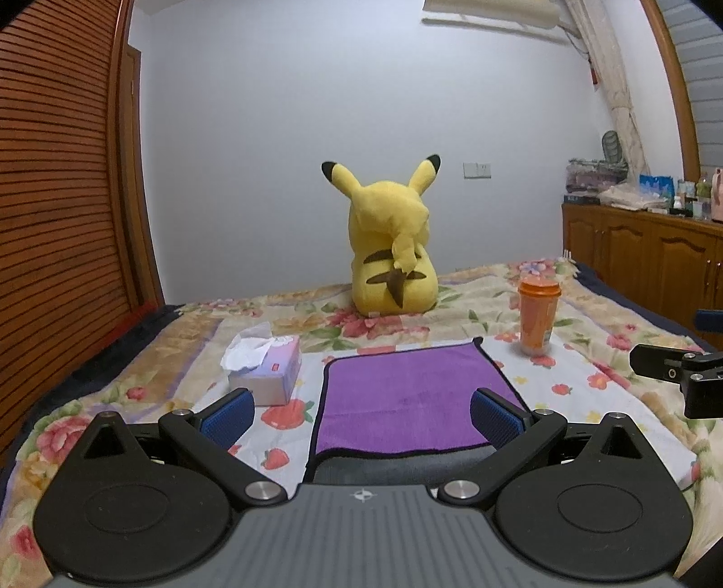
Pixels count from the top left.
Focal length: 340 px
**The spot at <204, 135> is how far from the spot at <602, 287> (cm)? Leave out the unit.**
205.0

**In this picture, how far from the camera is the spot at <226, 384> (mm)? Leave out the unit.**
559

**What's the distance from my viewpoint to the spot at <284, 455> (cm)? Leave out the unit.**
38.3

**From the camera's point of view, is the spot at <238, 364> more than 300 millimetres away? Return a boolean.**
true

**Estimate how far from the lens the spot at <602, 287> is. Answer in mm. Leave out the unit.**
917

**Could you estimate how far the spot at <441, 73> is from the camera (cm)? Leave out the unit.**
153.4

